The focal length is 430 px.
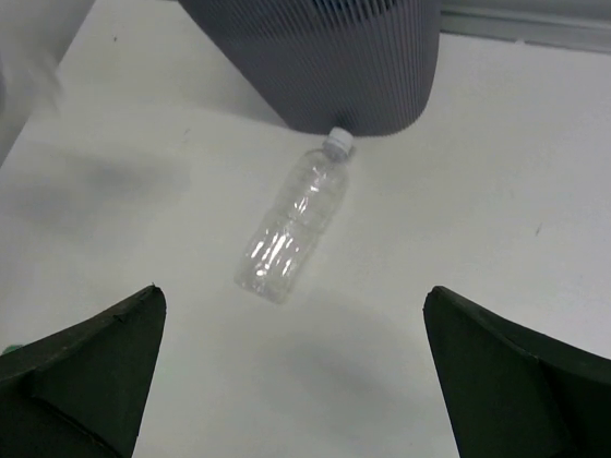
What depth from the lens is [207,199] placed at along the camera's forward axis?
0.577m

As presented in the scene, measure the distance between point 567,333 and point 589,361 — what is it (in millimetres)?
374

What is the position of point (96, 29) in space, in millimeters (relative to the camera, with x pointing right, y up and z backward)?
(-381, 363, -774)

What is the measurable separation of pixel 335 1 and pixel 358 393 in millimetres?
360

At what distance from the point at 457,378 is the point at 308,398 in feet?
1.200

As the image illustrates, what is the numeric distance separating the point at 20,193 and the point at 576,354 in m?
0.821

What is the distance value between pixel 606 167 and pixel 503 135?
0.339ft

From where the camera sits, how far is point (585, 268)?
40.9 centimetres

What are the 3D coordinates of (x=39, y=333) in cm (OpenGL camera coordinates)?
(-37.9, -14.9, -60.3)

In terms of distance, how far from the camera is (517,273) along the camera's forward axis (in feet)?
1.400

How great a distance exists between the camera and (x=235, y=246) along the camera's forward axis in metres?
0.541

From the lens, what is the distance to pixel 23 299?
632mm

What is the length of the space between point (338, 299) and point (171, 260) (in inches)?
9.24

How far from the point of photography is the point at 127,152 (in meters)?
0.654

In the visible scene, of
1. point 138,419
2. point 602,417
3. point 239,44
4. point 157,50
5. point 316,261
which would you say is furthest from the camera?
point 157,50

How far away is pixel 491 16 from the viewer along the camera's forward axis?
53.9 centimetres

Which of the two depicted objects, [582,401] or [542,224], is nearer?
[582,401]

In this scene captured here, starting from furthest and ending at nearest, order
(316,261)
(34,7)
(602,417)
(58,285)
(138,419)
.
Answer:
1. (34,7)
2. (58,285)
3. (316,261)
4. (138,419)
5. (602,417)

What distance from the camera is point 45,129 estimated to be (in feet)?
2.413

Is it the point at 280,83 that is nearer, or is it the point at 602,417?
the point at 602,417

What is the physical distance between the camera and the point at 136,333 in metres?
0.120

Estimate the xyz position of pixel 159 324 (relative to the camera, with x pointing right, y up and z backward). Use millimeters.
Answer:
(-48, -32, -141)

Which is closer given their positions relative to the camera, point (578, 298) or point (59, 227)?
point (578, 298)
